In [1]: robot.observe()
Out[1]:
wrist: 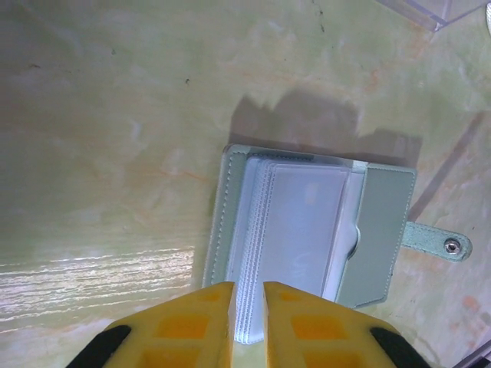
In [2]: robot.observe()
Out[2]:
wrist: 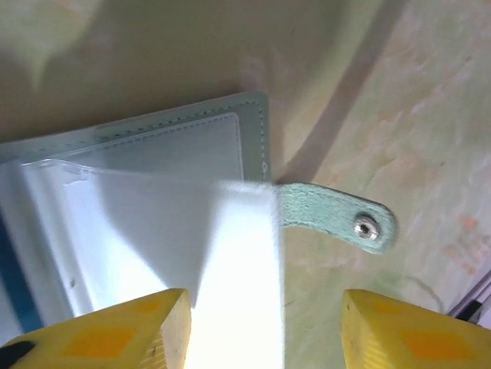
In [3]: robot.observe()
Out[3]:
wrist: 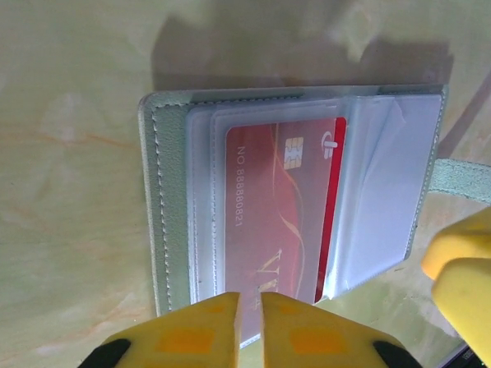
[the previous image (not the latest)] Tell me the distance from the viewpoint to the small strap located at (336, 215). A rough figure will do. 15 centimeters.
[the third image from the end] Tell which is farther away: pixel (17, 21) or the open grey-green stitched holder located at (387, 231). The open grey-green stitched holder located at (387, 231).
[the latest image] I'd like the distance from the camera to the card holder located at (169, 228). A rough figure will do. 10 centimeters.
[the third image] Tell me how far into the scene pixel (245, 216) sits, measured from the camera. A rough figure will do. 11 centimeters.
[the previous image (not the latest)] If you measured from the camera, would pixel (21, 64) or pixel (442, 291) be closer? Pixel (21, 64).
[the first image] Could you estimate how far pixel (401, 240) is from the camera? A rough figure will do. 22 centimeters.
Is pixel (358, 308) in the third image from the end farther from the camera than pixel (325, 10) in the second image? Yes.
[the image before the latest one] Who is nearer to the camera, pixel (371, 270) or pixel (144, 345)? Pixel (144, 345).
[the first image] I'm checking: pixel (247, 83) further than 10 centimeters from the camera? Yes.
